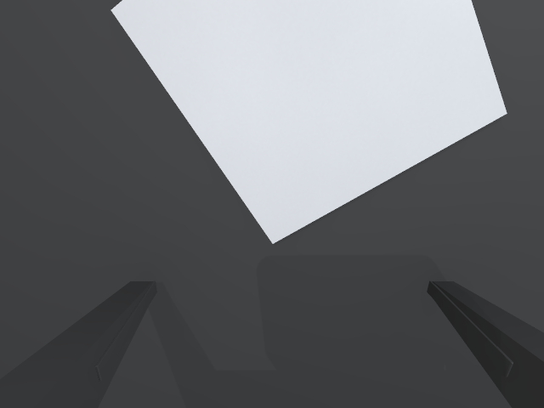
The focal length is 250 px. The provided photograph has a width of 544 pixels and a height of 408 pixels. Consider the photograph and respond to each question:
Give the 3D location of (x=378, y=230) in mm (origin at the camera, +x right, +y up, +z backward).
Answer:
(35, -9, -83)

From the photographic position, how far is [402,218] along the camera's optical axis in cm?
8.2

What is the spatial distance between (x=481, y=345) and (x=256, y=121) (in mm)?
85

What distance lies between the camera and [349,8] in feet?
0.20

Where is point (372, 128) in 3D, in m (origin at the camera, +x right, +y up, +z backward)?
(0.028, 0.021, -0.071)

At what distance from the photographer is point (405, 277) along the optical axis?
8.9cm

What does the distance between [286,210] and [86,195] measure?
6.3 centimetres

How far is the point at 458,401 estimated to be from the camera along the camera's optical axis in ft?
0.35

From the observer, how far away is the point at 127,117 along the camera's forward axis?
0.07 metres

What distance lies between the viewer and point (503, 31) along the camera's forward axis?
0.213 ft

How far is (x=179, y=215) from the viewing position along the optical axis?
0.08 metres

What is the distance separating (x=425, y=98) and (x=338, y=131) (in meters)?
0.02

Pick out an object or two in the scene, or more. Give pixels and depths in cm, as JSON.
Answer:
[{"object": "tile", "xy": [317, 91], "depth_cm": 6.8}]

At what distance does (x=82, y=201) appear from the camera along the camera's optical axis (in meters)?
0.08
